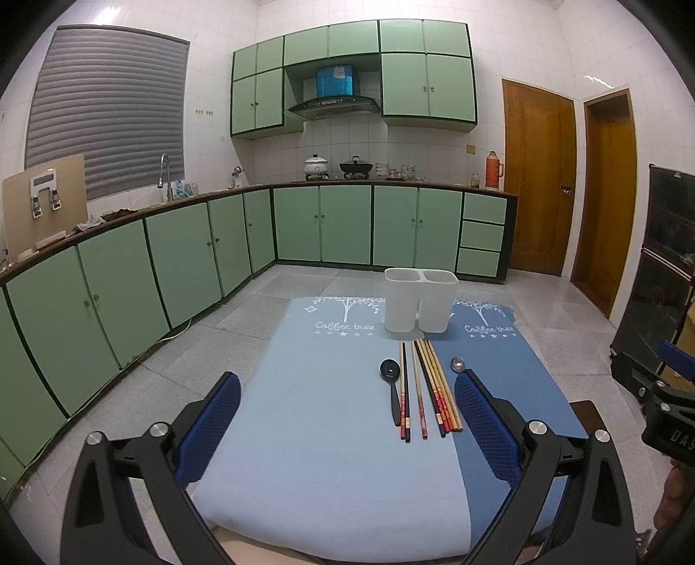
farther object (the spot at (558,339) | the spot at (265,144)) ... the spot at (265,144)
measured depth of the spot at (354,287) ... 2.05 metres
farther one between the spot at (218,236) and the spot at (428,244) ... the spot at (428,244)
